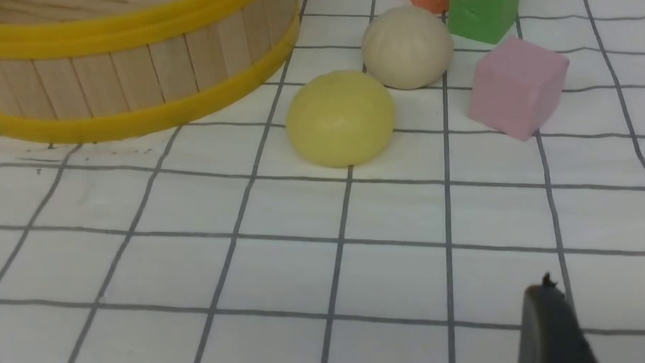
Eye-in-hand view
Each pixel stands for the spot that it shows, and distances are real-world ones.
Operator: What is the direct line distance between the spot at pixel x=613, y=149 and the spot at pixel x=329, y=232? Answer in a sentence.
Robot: A straight line from the spot at pixel x=613, y=149 to the spot at pixel x=329, y=232 would be 15.8 centimetres long.
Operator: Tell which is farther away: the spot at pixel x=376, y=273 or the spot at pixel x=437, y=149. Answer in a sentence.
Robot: Depth comparison of the spot at pixel x=376, y=273 and the spot at pixel x=437, y=149: the farther is the spot at pixel x=437, y=149.
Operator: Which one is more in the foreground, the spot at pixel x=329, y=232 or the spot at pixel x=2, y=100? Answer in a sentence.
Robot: Of the spot at pixel x=329, y=232 and the spot at pixel x=2, y=100, the lower depth value goes to the spot at pixel x=329, y=232.
